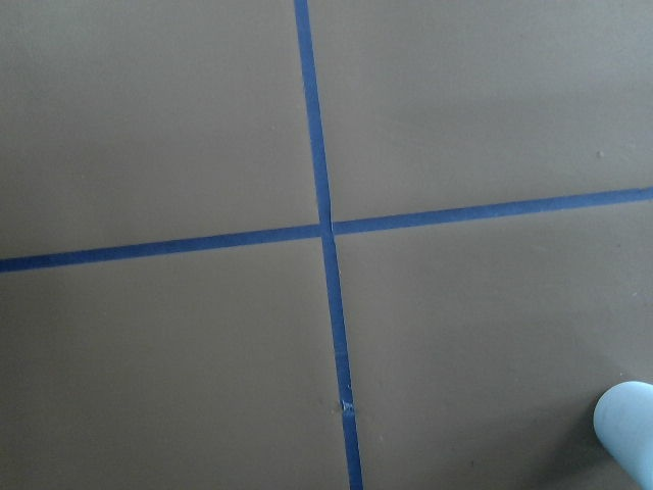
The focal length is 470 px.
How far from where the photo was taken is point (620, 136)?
350 mm

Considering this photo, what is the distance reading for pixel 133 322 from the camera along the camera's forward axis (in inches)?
13.84

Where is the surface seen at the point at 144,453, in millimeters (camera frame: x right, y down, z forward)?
(-136, 154, 354)

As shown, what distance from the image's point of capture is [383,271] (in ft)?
1.15

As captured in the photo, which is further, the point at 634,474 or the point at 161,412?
the point at 161,412

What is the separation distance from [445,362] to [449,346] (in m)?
0.01

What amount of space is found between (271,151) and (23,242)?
0.20 metres

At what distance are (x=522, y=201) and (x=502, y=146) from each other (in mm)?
43

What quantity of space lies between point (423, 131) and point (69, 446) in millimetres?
353

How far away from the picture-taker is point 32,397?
35.2cm

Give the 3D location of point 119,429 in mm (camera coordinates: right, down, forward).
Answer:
(-154, 135, 353)

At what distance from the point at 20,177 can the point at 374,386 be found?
304 mm

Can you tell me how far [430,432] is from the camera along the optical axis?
0.35m

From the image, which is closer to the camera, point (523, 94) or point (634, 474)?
point (634, 474)

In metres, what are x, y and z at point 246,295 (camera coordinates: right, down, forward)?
(-0.060, 0.035, 0.352)

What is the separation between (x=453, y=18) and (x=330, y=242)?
18.7 centimetres

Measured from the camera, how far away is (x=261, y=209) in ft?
1.15

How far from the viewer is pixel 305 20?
0.35 meters

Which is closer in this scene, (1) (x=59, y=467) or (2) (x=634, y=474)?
(2) (x=634, y=474)

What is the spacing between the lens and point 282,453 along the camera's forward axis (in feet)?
1.16

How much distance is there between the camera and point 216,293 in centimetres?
35.1
